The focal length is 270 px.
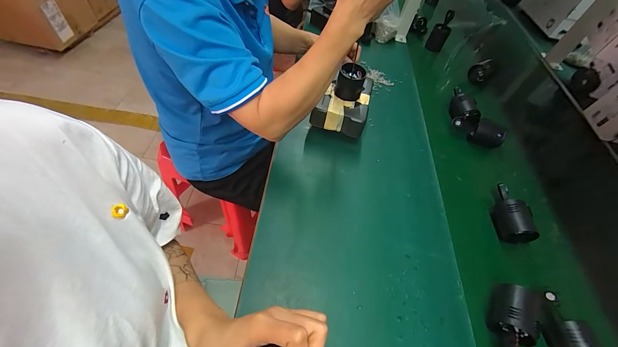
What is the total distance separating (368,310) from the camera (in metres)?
0.402

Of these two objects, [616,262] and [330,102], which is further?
[616,262]

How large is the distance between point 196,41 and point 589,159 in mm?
1113

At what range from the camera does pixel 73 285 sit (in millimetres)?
198

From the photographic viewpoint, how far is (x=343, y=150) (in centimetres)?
59.0

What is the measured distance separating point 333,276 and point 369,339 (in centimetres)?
9.6

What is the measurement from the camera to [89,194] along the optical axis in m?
0.224

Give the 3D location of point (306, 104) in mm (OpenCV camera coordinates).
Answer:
(-3, -109, 430)

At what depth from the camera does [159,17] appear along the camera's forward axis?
37.0cm

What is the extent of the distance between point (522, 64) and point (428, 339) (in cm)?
124.6

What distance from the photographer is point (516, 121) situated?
1073 millimetres

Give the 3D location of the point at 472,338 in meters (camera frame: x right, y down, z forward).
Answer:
(0.241, 0.244, 0.402)

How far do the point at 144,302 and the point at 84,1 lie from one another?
2.583 metres

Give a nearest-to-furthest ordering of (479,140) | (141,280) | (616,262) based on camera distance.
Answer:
1. (141,280)
2. (479,140)
3. (616,262)

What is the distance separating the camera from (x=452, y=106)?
2.352 ft

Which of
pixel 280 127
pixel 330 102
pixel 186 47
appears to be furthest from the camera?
pixel 330 102

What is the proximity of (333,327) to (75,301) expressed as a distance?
0.991 ft

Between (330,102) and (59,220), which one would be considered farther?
(330,102)

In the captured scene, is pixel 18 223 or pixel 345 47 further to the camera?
pixel 345 47

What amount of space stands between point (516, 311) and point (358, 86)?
17.80 inches

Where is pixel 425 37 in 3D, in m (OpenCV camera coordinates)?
(0.407, -0.473, 0.947)

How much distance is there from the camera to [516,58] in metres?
1.147

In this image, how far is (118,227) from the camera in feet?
0.816
